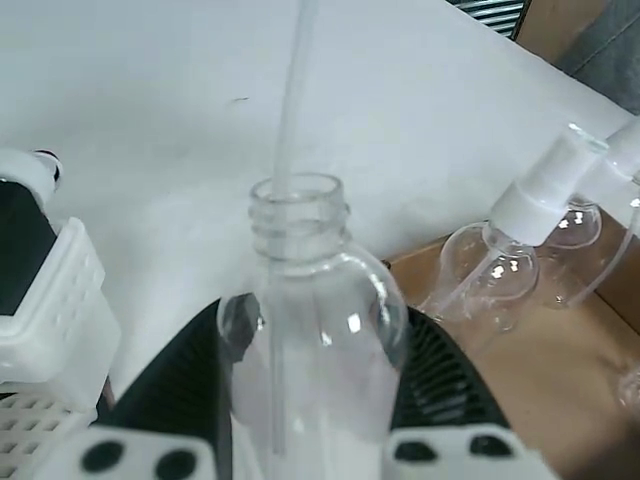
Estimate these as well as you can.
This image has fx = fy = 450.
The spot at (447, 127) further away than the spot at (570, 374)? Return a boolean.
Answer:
true
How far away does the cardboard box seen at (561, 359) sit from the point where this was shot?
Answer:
26.5 cm
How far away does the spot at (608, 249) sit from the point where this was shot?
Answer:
27.2 cm
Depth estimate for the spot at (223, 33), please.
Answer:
44.3 cm
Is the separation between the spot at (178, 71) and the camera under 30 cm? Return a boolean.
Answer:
false
